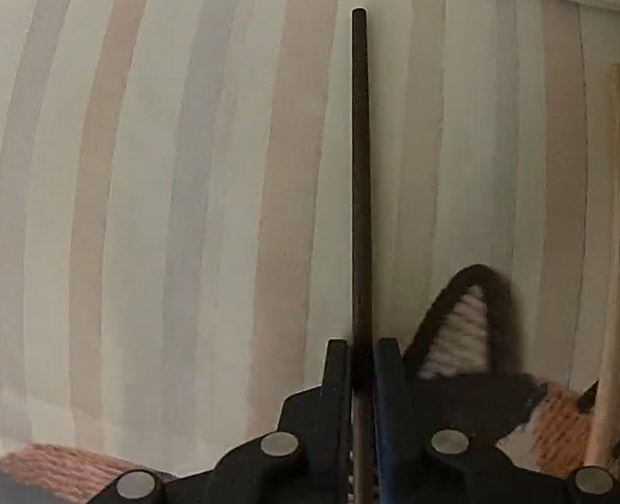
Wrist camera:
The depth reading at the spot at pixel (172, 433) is 5.0 inches.
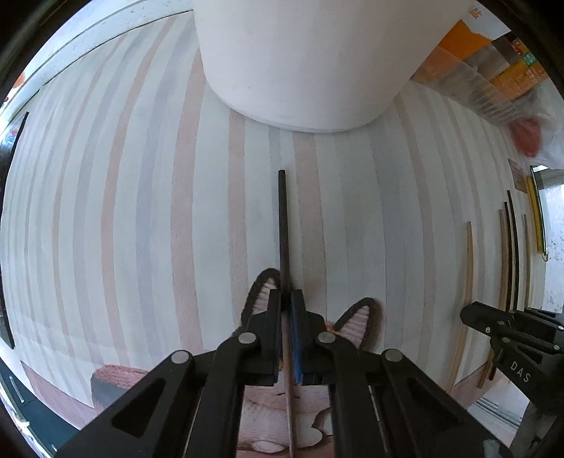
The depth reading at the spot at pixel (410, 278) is 5.7 inches.
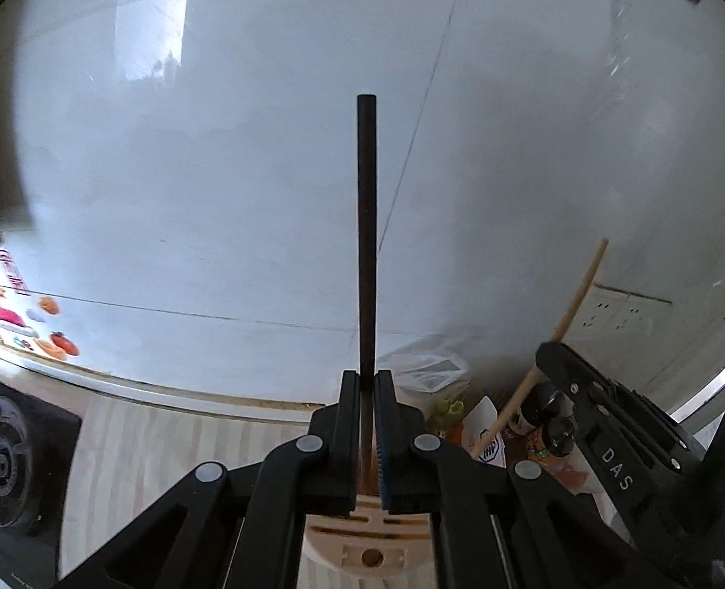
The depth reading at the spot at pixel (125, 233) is 9.1 inches.
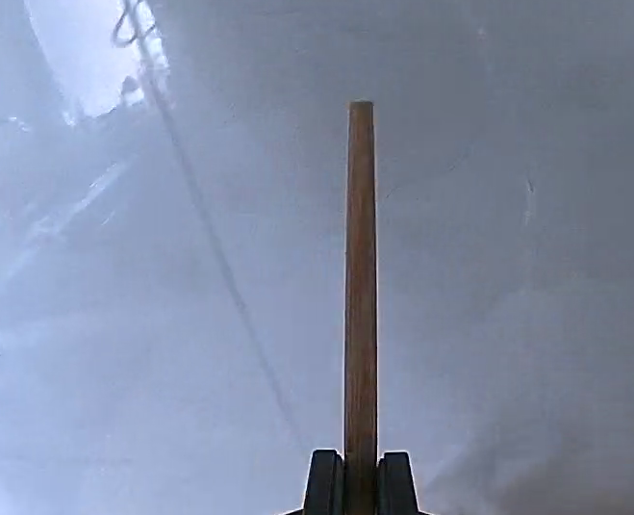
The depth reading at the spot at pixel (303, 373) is 11.5 inches.
